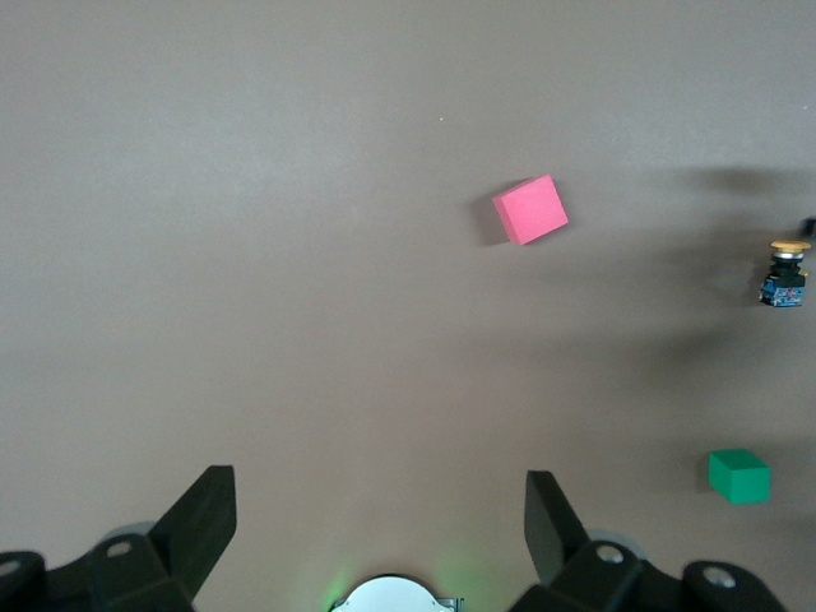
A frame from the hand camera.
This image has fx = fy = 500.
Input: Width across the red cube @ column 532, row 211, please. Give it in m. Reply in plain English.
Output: Edge to edge, the red cube @ column 532, row 211 spans 0.069 meters.
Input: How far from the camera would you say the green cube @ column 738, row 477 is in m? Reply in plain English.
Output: The green cube @ column 738, row 477 is at a depth of 0.635 meters.
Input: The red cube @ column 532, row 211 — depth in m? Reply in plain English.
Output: In this image, the depth of the red cube @ column 532, row 211 is roughly 0.559 meters.
